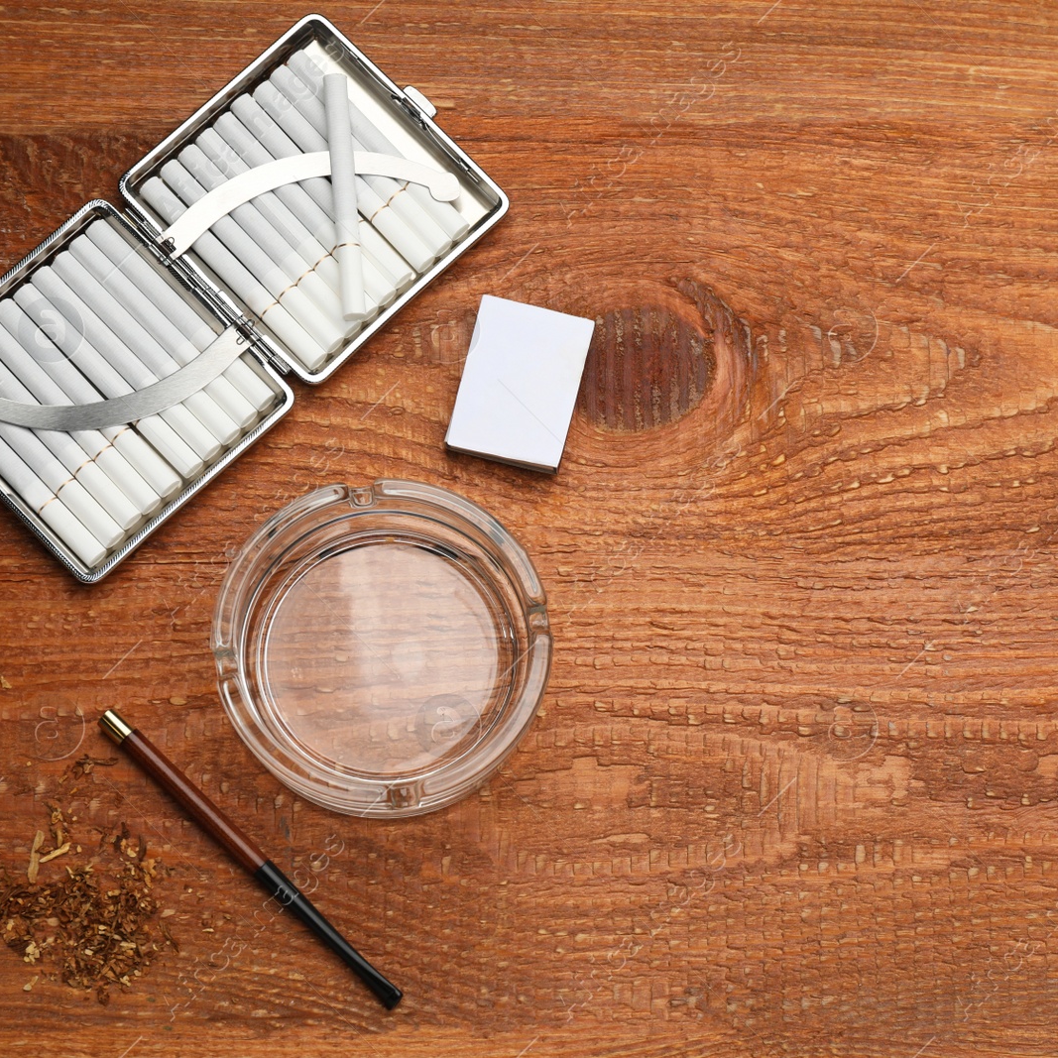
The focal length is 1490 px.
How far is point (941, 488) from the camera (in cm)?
51.3
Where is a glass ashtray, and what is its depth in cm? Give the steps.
Position in the image: (381, 647)
Edge pixels: (238, 555), (524, 733)
Apparent size = √((524 − 238)² + (733 − 555)²) = 337 px
Physical size ≈ 11.4 cm
Depth = focal length × physical size / apparent size = 1490 × 11.4 / 337 = 50.4 cm
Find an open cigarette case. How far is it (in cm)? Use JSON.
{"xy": [198, 295], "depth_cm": 49.2}
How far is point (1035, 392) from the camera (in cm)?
51.7
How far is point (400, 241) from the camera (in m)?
0.50
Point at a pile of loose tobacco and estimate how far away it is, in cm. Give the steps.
Position in the image: (77, 901)
Edge pixels: (30, 851), (138, 975)
Apparent size = √((138 − 30)² + (975 − 851)²) = 164 px
Physical size ≈ 5.4 cm
Depth = focal length × physical size / apparent size = 1490 × 5.4 / 164 = 49.1 cm
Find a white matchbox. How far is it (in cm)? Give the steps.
Position in the image: (520, 384)
Edge pixels: (500, 460), (539, 308)
Apparent size = √((539 − 500)² + (460 − 308)²) = 157 px
Physical size ≈ 5.3 cm
Depth = focal length × physical size / apparent size = 1490 × 5.3 / 157 = 50.3 cm
